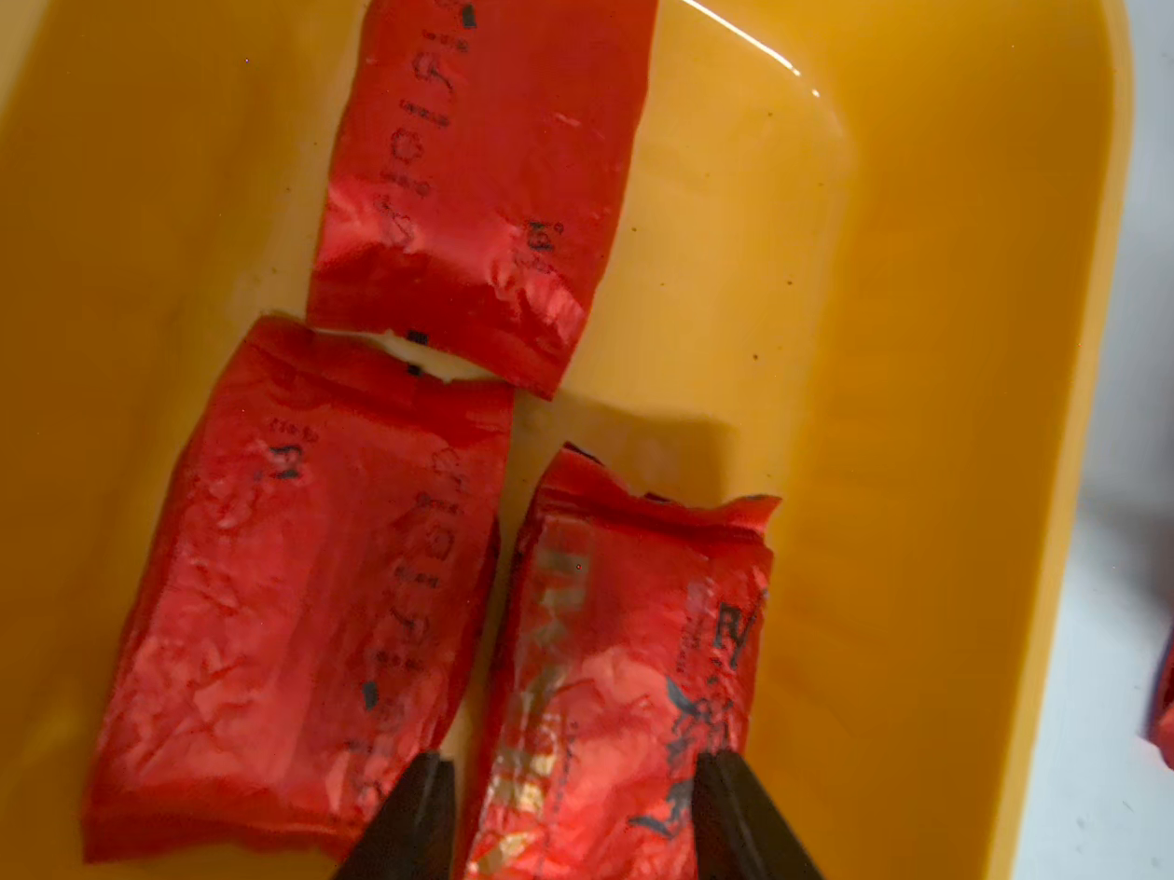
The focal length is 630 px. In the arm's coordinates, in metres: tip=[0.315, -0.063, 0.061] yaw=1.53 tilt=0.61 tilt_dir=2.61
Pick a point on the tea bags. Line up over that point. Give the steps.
Tea bags: at (470, 164)
Where the gripper would land: (549, 730)
Error right in the picture ≈ -0.014 m
Error up in the picture ≈ 0.099 m
Picture right, in the arm's axes = (cos(yaw), sin(yaw)) = (cos(1.53), sin(1.53)) = (0.041, 0.999)
Picture up, in the arm's axes = (-sin(yaw), cos(yaw)) = (-0.999, 0.041)
Move = error right × picture right + error up × picture up = -0.014 × (0.041, 0.999) + 0.099 × (-0.999, 0.041) = (-0.099, -0.010) m
New position = tip + move = (0.315, -0.063) + (-0.099, -0.010) = (0.216, -0.073) m
Length of the move = √((-0.099)² + (-0.010)²) = 0.100 m
Lined up before moving (within 0.02 m)? 0.100 ≥ 0.02, so no
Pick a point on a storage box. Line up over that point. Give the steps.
Storage box: at (904, 360)
Where the gripper would land: (549, 730)
Error right in the picture ≈ 0.086 m
Error up in the picture ≈ 0.067 m
Picture right, in the arm's axes = (cos(yaw), sin(yaw)) = (cos(1.53), sin(1.53)) = (0.041, 0.999)
Picture up, in the arm's axes = (-sin(yaw), cos(yaw)) = (-0.999, 0.041)
Move = error right × picture right + error up × picture up = 0.086 × (0.041, 0.999) + 0.067 × (-0.999, 0.041) = (-0.063, 0.089) m
New position = tip + move = (0.315, -0.063) + (-0.063, 0.089) = (0.252, 0.026) m
Length of the move = √((-0.063)² + 0.089²) = 0.109 m
Lined up before moving (within 0.02 m)? 0.109 ≥ 0.02, so no
